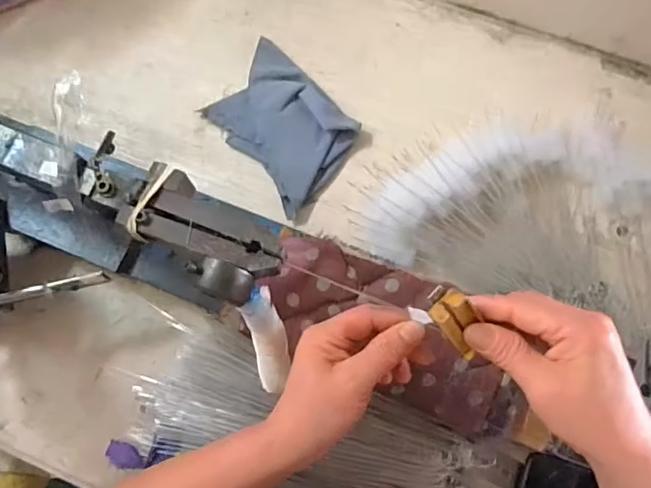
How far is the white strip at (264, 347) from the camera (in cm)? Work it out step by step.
Edge pixels: (252, 290), (283, 389)
Physical size ≈ 7.9 cm
Size in pixels = √((283 − 252)² + (389 − 290)²) = 104 px
Focal length ≈ 490 px
Distance = focal length × physical size / size in pixels = 490 × 7.9 / 104 = 37.2 cm
